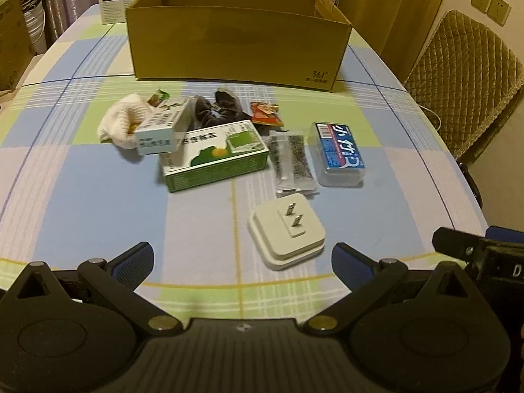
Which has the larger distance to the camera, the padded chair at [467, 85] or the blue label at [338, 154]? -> padded chair
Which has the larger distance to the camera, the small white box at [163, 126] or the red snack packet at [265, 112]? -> red snack packet
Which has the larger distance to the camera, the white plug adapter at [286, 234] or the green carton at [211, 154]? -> green carton
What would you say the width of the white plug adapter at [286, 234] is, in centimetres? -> 6.5
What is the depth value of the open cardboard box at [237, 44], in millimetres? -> 372
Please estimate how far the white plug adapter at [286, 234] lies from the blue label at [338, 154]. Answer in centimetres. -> 12.6
